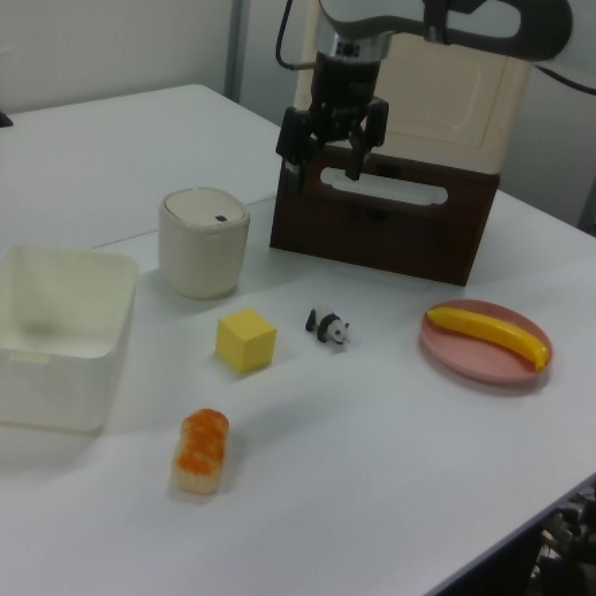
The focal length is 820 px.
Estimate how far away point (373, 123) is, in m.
1.03
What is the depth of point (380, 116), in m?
1.01
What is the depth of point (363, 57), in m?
0.91
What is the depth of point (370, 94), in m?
0.95
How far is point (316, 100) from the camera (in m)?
0.96
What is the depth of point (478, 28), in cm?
68.8
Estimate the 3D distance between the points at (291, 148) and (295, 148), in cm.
0.6
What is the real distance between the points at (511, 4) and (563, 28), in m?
0.04
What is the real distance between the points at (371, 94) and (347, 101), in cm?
3.5
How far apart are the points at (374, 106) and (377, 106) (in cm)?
0.4
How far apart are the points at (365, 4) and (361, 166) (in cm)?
31.4
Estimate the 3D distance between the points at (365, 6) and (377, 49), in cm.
16.2
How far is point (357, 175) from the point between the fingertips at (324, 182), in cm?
4.5
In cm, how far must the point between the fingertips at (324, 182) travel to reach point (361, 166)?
5.1
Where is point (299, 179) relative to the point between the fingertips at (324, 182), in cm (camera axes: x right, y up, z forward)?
-3.6, -0.1, -3.8
